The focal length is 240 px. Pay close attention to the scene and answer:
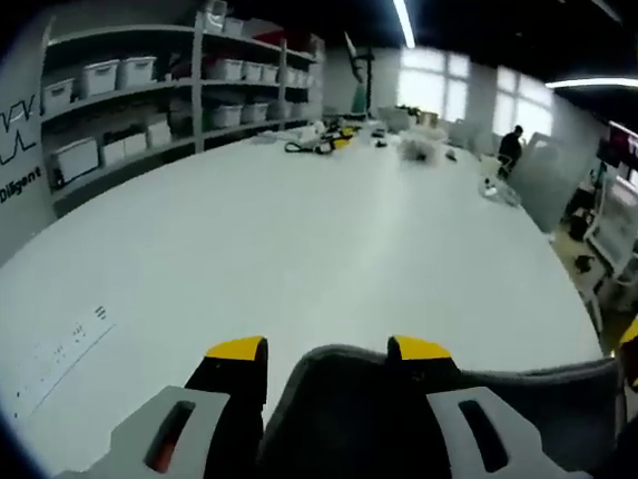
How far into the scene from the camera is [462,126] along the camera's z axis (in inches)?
115.49

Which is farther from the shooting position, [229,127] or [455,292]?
[229,127]

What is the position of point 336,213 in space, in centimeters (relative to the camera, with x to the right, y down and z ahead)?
(2.9, -4.3, 38.4)

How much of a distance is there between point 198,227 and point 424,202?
1.385 feet

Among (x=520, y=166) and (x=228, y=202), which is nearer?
(x=228, y=202)

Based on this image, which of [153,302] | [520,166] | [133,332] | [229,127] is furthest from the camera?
[229,127]

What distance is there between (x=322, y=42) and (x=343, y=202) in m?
5.30

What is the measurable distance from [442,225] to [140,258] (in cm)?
47.3

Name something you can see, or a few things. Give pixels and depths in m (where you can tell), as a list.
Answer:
- grey towel (342, 413)
- seated person (511, 146)
- wide white table (298, 246): 0.301 m

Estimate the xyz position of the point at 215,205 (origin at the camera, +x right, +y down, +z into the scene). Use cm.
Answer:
(-19.6, -6.3, 41.3)

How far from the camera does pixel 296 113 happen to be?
3690 mm

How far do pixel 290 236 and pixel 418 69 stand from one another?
18.457 feet

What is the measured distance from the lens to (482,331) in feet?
0.58

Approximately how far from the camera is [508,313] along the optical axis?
0.19 m

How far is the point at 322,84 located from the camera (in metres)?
4.20

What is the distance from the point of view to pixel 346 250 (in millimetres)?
297

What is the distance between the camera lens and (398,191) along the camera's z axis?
0.49m

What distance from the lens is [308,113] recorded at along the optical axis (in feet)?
13.35
